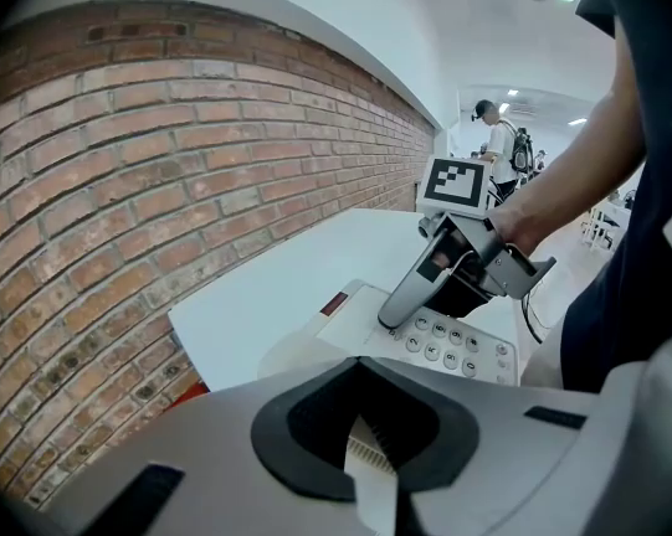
[request] What's the as-the-crow-flies distance from pixel <258, 299> to pixel <296, 251>? Use inches. Return JSON.
[reply] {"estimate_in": 8.0}
[request] The telephone at pixel <364, 324> — depth? Use inches. Return JSON.
[reply] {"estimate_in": 6.9}
